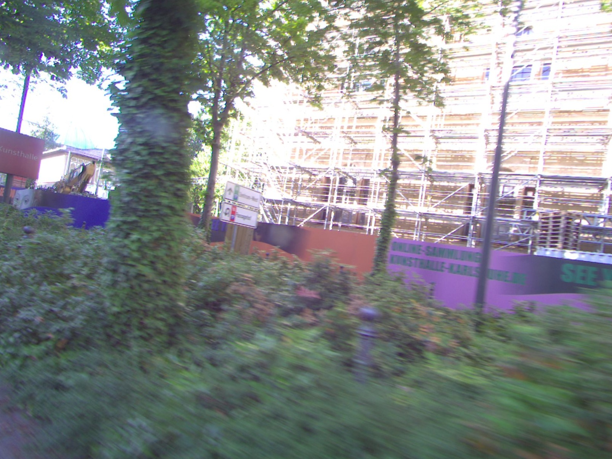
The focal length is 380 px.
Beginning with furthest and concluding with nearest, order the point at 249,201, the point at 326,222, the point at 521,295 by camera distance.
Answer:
1. the point at 326,222
2. the point at 249,201
3. the point at 521,295

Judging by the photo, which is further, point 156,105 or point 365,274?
point 365,274

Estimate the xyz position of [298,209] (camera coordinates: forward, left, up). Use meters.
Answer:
(24.95, 0.49, 1.26)

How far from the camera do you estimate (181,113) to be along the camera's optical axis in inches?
146

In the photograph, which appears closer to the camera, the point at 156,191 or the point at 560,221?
the point at 156,191

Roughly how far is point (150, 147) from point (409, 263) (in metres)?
7.06

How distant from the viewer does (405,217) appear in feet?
68.4

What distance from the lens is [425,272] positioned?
8.94 metres

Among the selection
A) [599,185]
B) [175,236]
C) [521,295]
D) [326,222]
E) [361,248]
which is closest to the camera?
[175,236]

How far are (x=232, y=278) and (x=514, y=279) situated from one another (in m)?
6.03

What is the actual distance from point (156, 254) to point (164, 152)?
89 centimetres

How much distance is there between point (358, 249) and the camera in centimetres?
994

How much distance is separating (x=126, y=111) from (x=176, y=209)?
37.5 inches

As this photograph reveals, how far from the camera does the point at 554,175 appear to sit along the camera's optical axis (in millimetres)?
15581

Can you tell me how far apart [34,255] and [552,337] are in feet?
22.7

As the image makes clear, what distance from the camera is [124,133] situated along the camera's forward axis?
358cm

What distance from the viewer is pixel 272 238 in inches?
459

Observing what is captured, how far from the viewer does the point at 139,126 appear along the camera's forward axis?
354 centimetres

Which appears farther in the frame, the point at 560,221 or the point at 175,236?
the point at 560,221

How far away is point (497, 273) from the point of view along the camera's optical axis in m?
8.09

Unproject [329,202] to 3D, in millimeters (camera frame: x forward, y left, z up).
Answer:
(20767, -1277, 1446)

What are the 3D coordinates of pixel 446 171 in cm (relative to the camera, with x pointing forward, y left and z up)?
(2044, -770, 308)

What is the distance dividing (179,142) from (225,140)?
8.90 m
